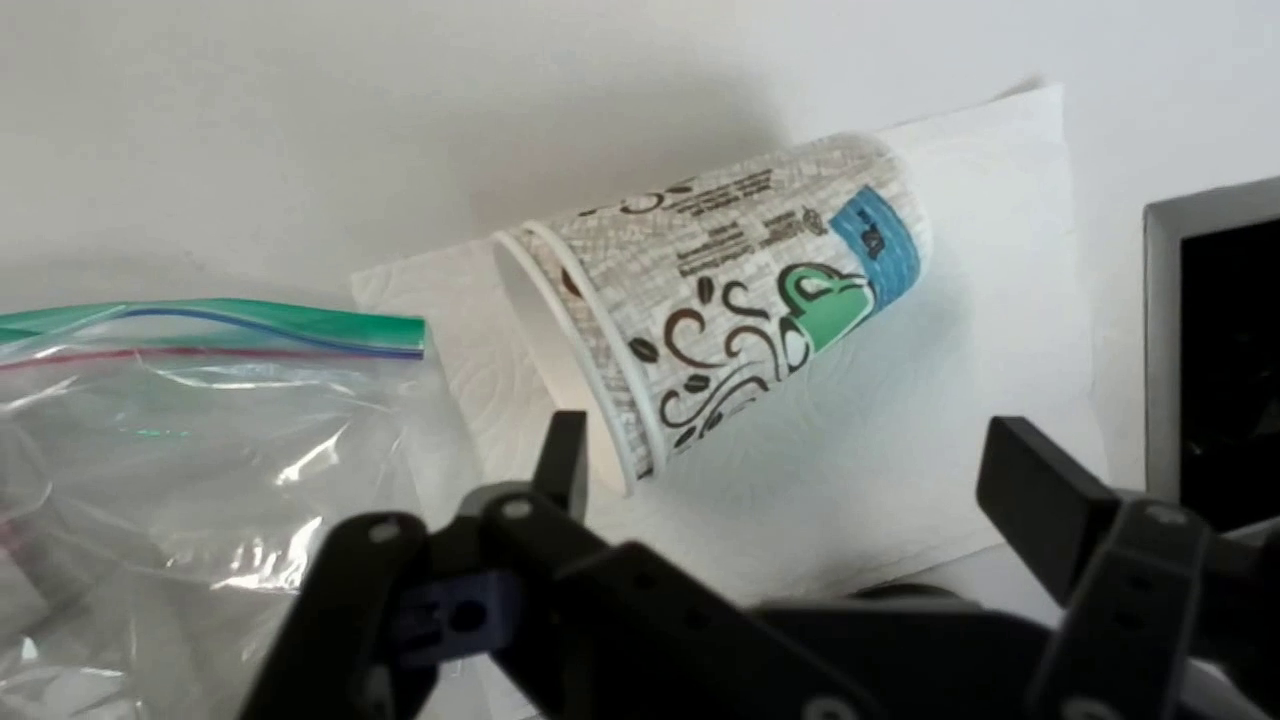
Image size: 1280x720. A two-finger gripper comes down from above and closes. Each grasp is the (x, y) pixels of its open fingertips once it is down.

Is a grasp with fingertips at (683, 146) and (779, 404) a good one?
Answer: Yes

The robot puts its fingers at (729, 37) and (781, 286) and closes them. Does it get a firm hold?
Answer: No

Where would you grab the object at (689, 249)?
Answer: [[644, 160], [760, 409]]

